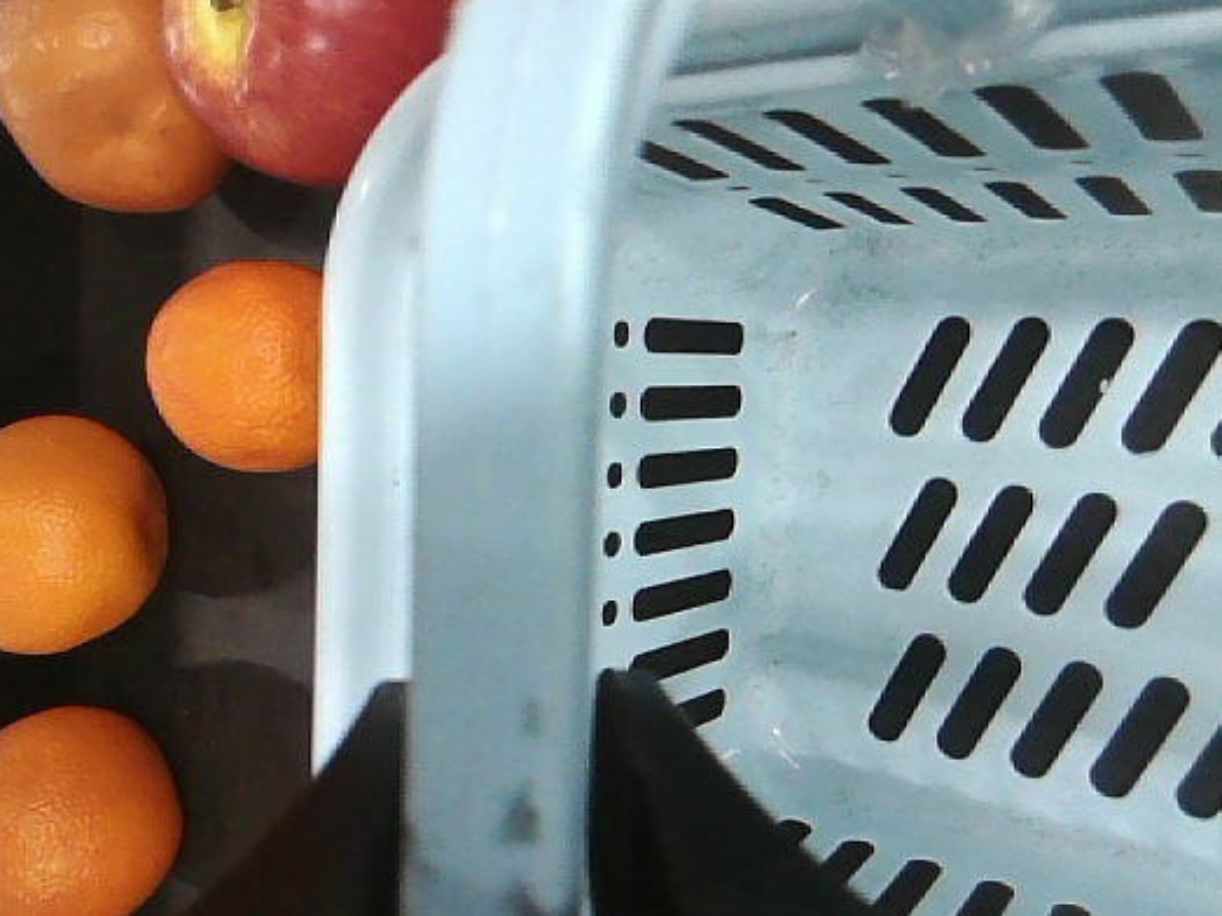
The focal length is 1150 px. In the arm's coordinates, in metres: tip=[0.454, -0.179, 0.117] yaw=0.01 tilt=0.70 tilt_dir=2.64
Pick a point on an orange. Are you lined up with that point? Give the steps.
Orange: pixel (38, 538)
Spot straight below the gripper: (986, 559)
Offset right in the picture ≈ -0.319 m
Offset up in the picture ≈ -0.016 m
Picture right, in the arm's axes = (cos(yaw), sin(yaw)) = (cos(0.01), sin(0.01)) = (1.000, 0.010)
Picture up, in the arm's axes = (-sin(yaw), cos(yaw)) = (-0.010, 1.000)
Move = offset right × picture right + offset up × picture up = -0.319 × (1.000, 0.010) + (-0.016) × (-0.010, 1.000) = (-0.319, -0.019) m
Target = tip + move = (0.454, -0.179) + (-0.319, -0.019) = (0.135, -0.198) m
Distance to move = √((-0.319)² + (-0.019)²) = 0.320 m
Lined up (within 0.02 m)? 0.320 ≥ 0.02, so no
